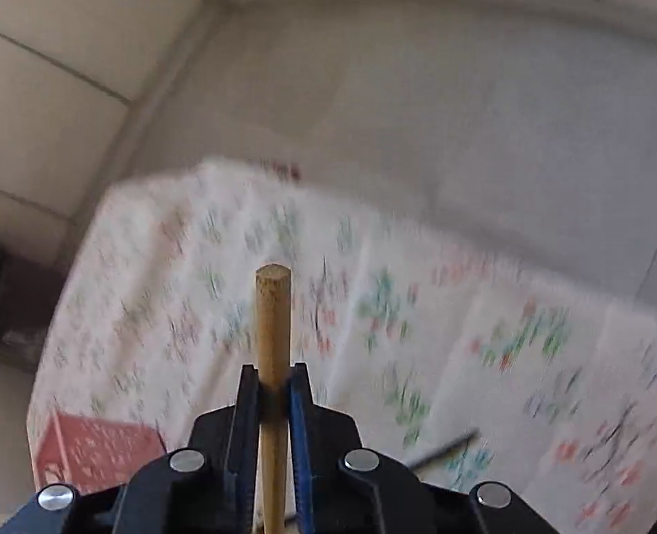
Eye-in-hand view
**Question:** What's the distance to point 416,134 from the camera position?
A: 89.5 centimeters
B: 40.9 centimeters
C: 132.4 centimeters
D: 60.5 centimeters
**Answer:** D

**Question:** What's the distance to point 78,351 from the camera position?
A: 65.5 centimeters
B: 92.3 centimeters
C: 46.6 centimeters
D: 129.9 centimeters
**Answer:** C

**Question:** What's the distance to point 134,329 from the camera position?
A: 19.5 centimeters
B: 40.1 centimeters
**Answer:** B

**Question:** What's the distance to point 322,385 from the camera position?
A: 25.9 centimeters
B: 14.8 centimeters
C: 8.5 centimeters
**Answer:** A

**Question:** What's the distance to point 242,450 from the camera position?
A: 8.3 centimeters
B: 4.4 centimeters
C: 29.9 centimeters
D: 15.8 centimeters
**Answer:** A

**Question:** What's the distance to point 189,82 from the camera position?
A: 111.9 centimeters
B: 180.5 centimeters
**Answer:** A

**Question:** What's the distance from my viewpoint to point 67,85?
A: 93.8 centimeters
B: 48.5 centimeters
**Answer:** A

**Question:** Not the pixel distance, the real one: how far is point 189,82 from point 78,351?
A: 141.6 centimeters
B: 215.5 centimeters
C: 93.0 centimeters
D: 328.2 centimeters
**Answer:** C

